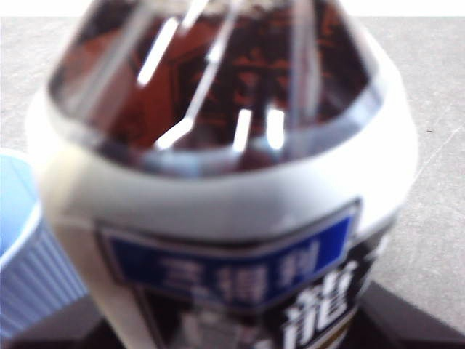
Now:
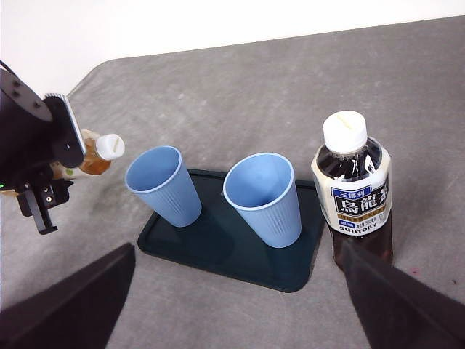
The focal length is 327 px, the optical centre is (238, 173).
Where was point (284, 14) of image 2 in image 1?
out of view
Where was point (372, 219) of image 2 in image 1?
out of view
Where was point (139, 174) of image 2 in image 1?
out of view
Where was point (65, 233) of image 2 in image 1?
out of view
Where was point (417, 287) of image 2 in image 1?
on the gripper
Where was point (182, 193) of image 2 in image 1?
out of view
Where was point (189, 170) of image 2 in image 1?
out of view
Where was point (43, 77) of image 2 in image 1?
out of view
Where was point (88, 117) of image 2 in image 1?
out of view
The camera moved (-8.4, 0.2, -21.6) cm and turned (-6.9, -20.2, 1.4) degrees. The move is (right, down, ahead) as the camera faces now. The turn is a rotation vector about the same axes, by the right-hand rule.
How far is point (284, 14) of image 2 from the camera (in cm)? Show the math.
In image 1: out of view, so can't triangulate
Depth: about 72.6 cm
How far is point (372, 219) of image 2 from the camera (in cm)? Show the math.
In image 1: out of view, so can't triangulate
Depth: about 28.1 cm
